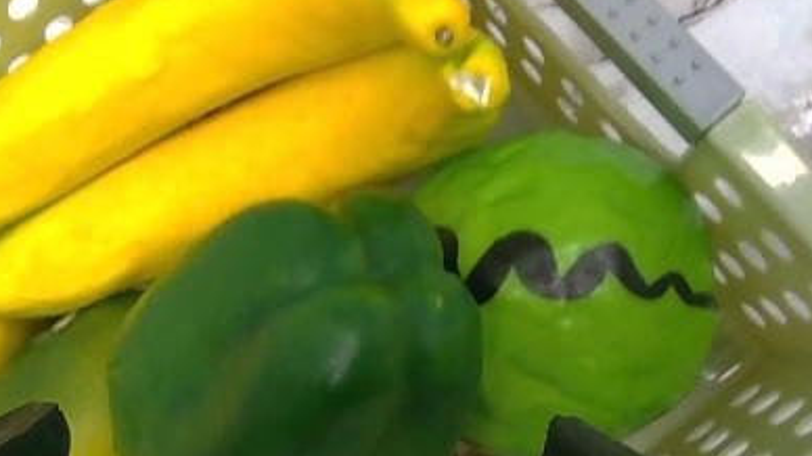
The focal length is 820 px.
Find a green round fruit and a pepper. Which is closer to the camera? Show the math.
Green round fruit: pixel (580, 249), depth ≈ 16.6 cm
Pepper: pixel (296, 371), depth ≈ 14.0 cm
Depths: 14.0 < 16.6
Closer to the camera: pepper
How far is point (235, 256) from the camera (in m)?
0.149
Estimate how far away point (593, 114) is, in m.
0.205
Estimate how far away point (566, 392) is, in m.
0.173
